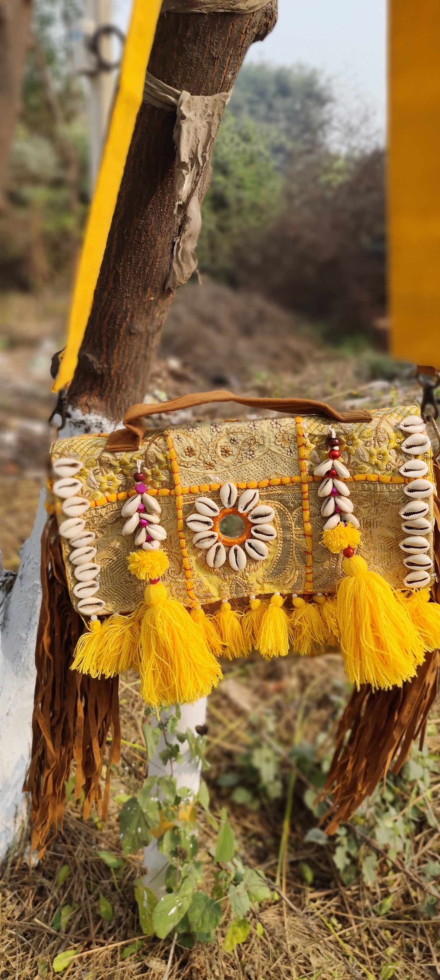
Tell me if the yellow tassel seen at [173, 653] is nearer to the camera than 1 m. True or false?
true
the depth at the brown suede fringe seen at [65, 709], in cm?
approx. 64.4 cm
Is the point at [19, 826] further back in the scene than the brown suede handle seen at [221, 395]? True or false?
true
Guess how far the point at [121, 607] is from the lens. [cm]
approx. 62.2 cm
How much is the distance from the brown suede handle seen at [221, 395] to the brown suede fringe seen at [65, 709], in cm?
approx. 27.7 cm
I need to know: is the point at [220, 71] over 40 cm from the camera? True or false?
true
